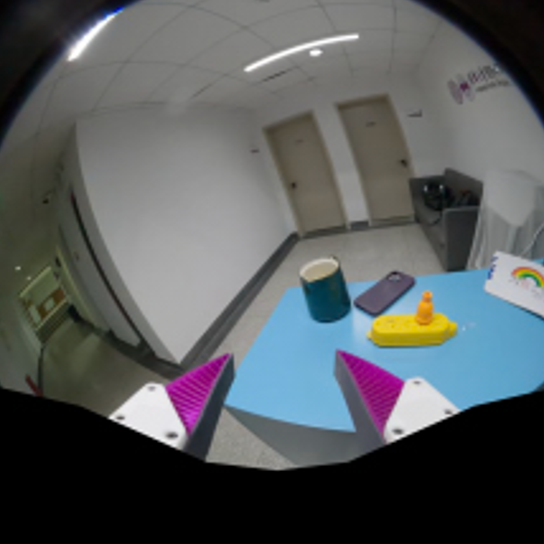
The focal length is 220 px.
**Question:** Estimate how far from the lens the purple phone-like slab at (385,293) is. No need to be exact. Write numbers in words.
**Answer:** Nineteen inches

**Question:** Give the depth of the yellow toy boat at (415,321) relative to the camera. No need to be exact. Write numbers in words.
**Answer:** Thirteen inches

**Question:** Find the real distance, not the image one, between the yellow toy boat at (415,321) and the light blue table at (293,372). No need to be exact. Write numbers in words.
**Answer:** Ten inches

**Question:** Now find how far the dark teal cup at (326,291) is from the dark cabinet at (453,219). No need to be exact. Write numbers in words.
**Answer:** Sixty-two inches

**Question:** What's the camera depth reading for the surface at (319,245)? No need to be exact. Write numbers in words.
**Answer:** One hundred thirty inches

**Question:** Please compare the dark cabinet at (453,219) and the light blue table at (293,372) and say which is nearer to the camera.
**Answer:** The light blue table

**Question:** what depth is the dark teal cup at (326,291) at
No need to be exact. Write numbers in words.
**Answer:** Eighteen inches

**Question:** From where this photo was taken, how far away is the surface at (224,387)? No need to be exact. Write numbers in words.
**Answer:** Five inches

